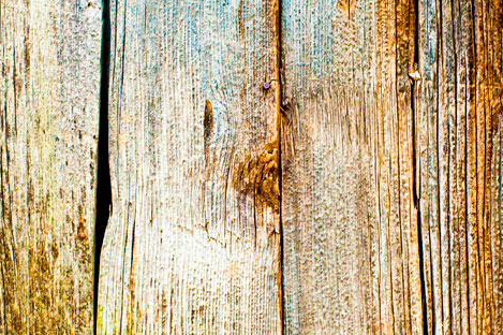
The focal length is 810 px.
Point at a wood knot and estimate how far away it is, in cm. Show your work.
Position in the image: (261, 176)
Endpoints: (261, 206), (263, 146)
Span in pixels = √((263 - 261)² + (206 - 146)²) = 60 px
Real span ≈ 4.1 cm
Depth = focal length × real span / span in pixels = 810 × 4.1 / 60 = 55.3 cm
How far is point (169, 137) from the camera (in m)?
0.56
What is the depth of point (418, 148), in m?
0.56
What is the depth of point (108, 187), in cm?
55.8
